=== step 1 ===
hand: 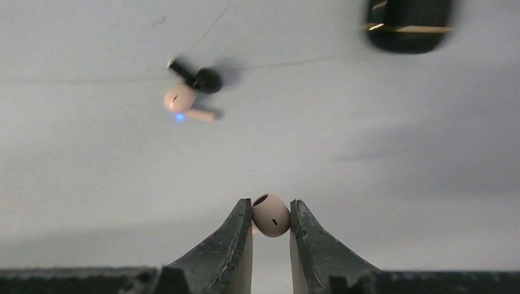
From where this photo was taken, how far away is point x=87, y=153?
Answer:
21.6 cm.
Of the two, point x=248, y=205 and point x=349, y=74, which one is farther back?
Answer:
Point x=349, y=74.
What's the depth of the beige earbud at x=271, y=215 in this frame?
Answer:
13.8 cm.
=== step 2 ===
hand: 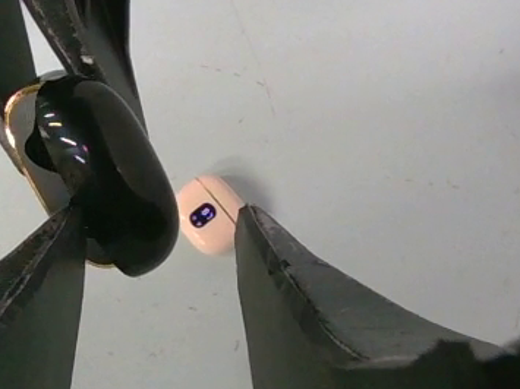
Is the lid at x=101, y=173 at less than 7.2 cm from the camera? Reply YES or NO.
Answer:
NO.
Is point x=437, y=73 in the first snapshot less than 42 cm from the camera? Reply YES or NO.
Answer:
YES.
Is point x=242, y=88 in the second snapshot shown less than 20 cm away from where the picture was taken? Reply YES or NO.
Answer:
NO.
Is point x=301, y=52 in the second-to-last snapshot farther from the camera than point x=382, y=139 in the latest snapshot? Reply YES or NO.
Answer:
NO.
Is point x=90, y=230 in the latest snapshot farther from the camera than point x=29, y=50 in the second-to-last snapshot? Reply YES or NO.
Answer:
NO.
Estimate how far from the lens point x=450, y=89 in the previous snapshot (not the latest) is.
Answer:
24.1 cm.
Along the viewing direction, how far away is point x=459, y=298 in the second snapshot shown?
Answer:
45.0 cm.
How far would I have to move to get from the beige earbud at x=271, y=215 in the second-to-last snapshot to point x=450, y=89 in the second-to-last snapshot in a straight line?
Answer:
17.7 cm.
